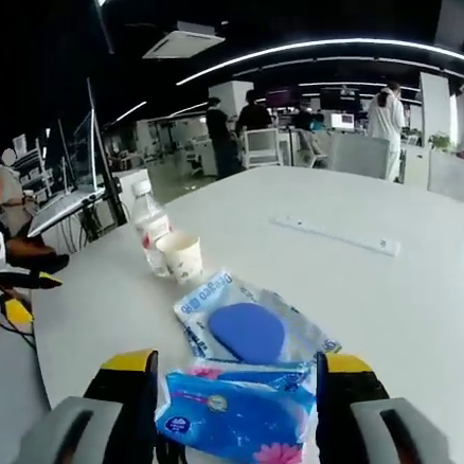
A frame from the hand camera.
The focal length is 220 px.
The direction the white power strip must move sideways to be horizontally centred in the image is left.
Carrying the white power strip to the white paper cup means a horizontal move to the left in the frame.
